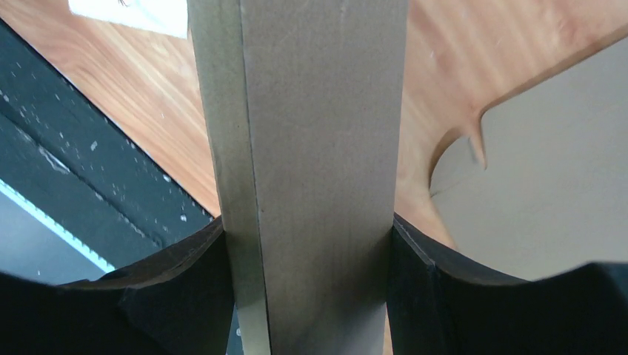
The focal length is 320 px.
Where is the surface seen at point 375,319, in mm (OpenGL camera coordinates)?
(25, -56, -123)

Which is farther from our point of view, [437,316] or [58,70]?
[58,70]

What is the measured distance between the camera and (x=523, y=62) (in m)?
0.284

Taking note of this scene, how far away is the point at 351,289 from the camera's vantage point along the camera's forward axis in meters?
0.109

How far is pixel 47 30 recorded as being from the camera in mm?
266

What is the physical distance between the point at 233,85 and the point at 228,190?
0.031 m

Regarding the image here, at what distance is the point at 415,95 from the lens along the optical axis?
0.956 ft

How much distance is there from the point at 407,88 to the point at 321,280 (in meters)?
0.236

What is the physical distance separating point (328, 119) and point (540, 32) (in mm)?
298

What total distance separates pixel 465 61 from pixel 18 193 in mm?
438

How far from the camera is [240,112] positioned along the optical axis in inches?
2.94

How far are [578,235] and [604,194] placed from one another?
5.1 cm

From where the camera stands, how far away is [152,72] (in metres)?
0.279

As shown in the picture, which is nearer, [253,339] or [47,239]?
[253,339]

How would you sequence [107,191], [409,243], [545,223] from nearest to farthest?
[409,243]
[107,191]
[545,223]

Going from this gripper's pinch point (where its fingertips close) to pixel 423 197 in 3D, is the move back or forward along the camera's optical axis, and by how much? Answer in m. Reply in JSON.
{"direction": "forward", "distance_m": 0.175}

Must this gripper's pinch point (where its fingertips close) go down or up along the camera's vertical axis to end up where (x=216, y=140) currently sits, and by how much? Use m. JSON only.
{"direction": "up", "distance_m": 0.027}

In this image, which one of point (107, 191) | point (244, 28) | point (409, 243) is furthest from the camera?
point (107, 191)

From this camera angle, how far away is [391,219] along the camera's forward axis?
0.363 feet

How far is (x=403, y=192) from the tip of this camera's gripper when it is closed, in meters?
0.199

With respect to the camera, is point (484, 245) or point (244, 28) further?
point (484, 245)

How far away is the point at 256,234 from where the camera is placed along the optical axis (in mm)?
85

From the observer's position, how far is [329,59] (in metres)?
0.080

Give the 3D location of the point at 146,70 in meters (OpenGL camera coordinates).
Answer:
(-0.145, 0.093, -0.278)

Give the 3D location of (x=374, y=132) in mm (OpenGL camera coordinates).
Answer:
(19, 13, -95)

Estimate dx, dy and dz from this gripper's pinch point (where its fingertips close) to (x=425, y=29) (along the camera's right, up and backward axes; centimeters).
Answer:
(10.5, 14.5, -12.4)
